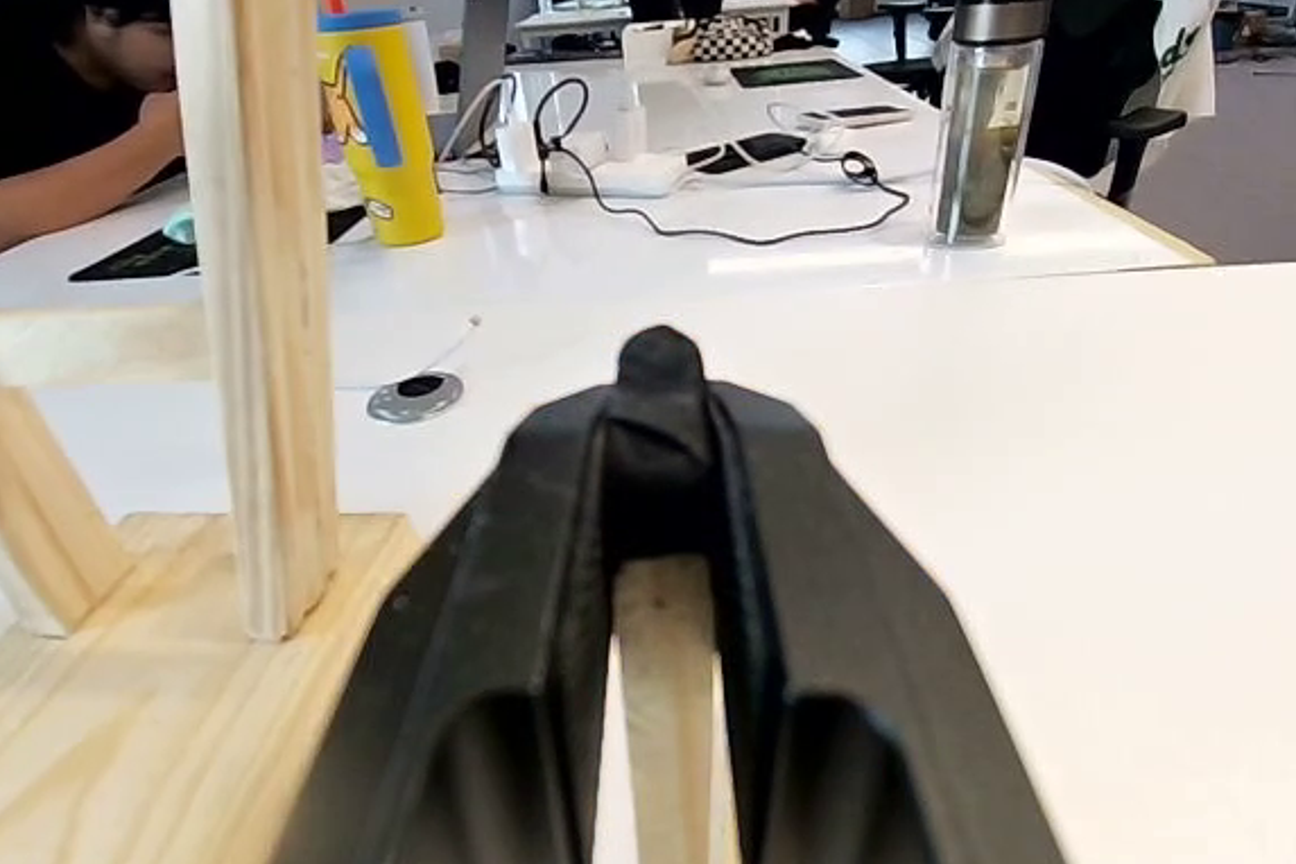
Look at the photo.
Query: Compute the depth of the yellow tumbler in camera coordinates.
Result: 587 mm.
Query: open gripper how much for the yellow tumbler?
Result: 80 mm.
